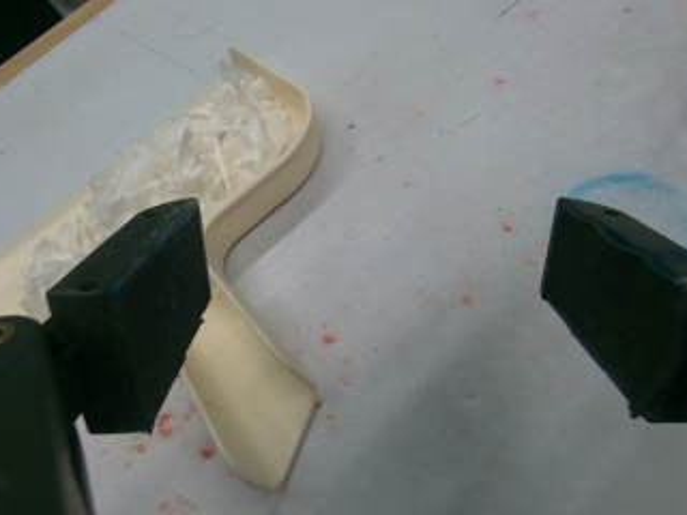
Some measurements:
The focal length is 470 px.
the surface at <542, 196> depth from viewpoint (meters):
0.155
the surface at <250, 408> depth from viewpoint (meters):
0.147
the surface at <110, 33> depth from viewpoint (meters):
0.327
the surface at <645, 310> depth from viewpoint (meters):
0.075
the surface at <396, 363> depth from viewpoint (meters):
0.141
